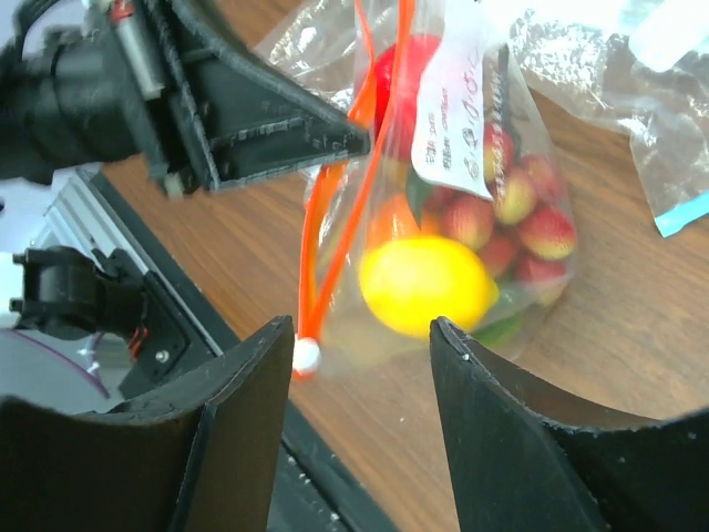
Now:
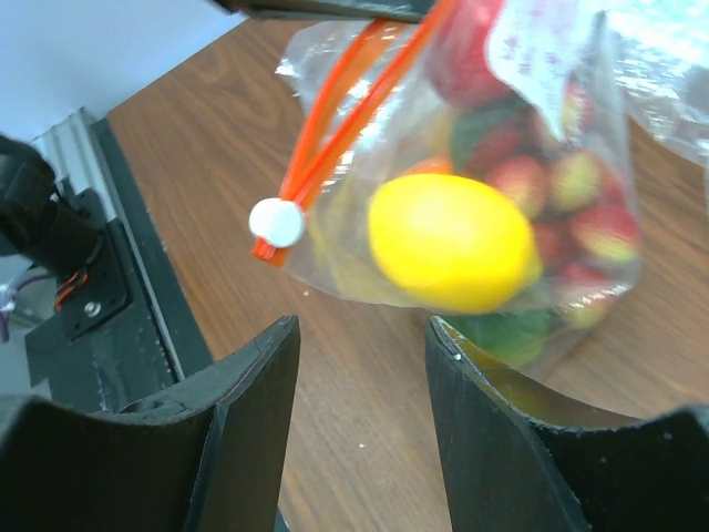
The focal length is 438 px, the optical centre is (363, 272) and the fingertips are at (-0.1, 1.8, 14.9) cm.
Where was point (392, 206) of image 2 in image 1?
[377, 284]
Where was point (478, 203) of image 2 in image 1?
[439, 260]
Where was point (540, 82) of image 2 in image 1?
[461, 162]
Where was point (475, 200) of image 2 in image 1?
[437, 258]
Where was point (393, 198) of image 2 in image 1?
[376, 277]
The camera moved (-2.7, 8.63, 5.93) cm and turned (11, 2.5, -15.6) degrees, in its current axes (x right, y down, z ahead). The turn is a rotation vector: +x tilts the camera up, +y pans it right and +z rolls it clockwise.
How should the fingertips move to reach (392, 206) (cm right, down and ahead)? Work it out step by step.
Match in image 1: (377, 284)
Lens distortion: small
Without the rotation = (377, 284) rotated by (-11, -2.5, 15.6) degrees = (343, 369)
Shift in y = 369 − 206 = 163 px
Pixels from centre = 369 − 272 = 97 px
Depth = (focal length × move down − pixels from centre × move ahead) / shift = (438 × 8.63 − 97 × 5.93) / 163 = (3779.94 − 575.21) / 163 = 3204.73 / 163 = 19.7 cm
Right of the camera = (x − centre x) × depth / focal length = (392 − 363) × 19.7 / 438 = 1.3 cm
Down from the camera = (y − centre y) × depth / focal length = (206 − 272) × 19.7 / 438 = -3.0 cm
From the fingertips = (right, down, depth) − fingertips = (1.3, -3.0, 19.7) − (-0.1, 1.8, 14.9) = (1.4, -4.8, 4.8) cm
Is that point where the fingertips would close? no
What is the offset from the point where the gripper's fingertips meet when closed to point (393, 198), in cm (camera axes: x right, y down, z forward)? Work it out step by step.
Match in image 1: (376, 277)
Lens distortion: small
Without the rotation = (376, 277) rotated by (-11, -2.5, 15.6) degrees = (344, 362)
Shift in y = 362 − 198 = 164 px
Pixels from centre = 362 − 272 = 90 px
Depth = (focal length × move down − pixels from centre × move ahead) / shift = (438 × 8.63 − 90 × 5.93) / 164 = (3779.94 − 533.7) / 164 = 3246.24 / 164 = 19.8 cm
Right of the camera = (x − centre x) × depth / focal length = (393 − 363) × 19.8 / 438 = 1.4 cm
Down from the camera = (y − centre y) × depth / focal length = (198 − 272) × 19.8 / 438 = -3.3 cm
From the fingertips = (right, down, depth) − fingertips = (1.4, -3.3, 19.8) − (-0.1, 1.8, 14.9) = (1.5, -5.1, 4.9) cm
Is that point where the fingertips would close? no
